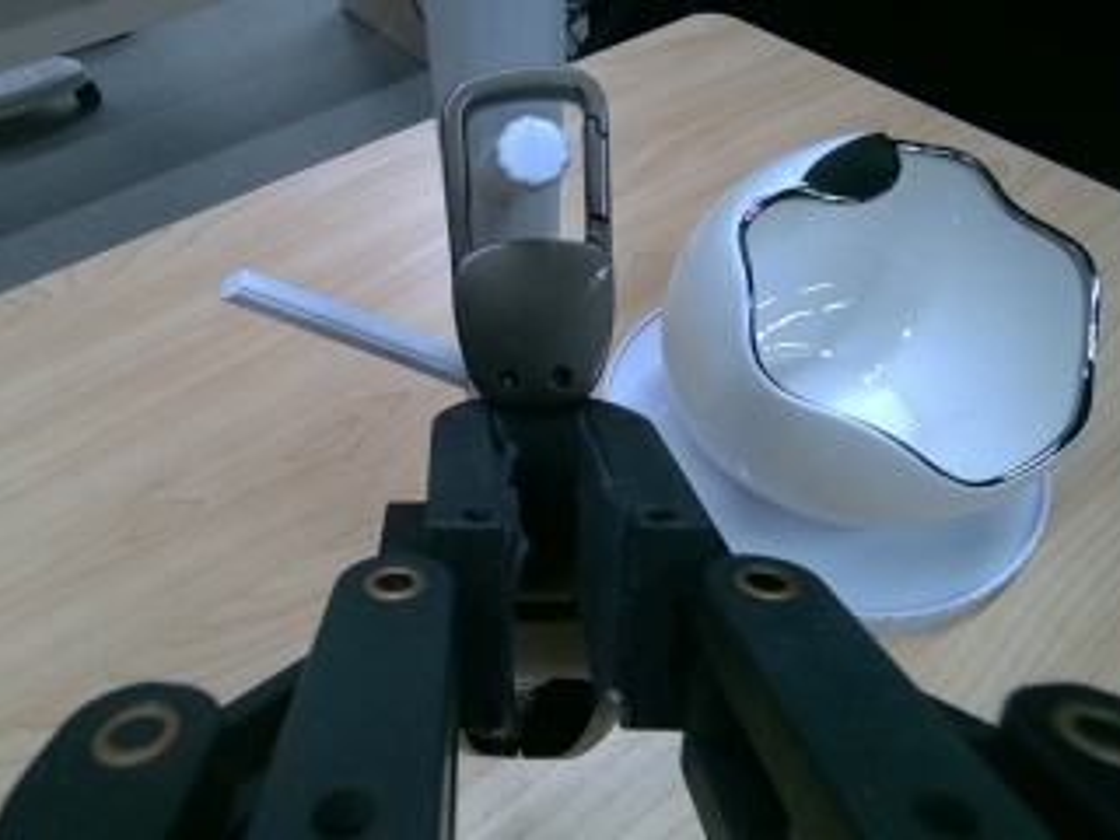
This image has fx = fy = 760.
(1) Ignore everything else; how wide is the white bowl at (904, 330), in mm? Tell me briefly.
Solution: The width of the white bowl at (904, 330) is 122 mm.
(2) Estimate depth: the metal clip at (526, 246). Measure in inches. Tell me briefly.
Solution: The estimated depth of the metal clip at (526, 246) from the camera is 4.3 in.
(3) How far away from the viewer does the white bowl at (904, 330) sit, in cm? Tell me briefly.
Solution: From the viewpoint of this photo, the white bowl at (904, 330) is 29.4 cm away.
